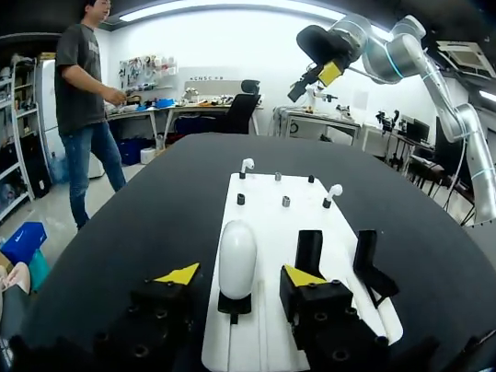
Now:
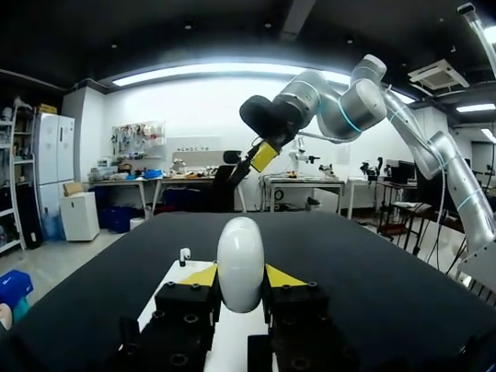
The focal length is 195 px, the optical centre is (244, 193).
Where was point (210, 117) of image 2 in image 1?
[226, 47]
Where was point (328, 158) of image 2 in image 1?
[346, 100]
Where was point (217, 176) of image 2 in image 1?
[233, 104]
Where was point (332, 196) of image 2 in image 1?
[346, 137]
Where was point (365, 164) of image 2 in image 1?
[381, 113]
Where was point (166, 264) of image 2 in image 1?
[221, 178]
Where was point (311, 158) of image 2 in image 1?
[329, 97]
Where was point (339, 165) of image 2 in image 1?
[355, 108]
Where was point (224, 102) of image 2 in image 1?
[242, 34]
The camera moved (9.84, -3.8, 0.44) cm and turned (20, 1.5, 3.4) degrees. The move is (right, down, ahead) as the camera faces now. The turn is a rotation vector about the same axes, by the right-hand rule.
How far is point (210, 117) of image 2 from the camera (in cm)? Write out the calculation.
In image 1: (226, 47)
Lens distortion: too large to triangulate
Depth by eye ≈ 297.1 cm
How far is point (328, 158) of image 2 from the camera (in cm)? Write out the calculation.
In image 1: (346, 100)
Lens distortion: too large to triangulate
Depth by eye ≈ 295.6 cm
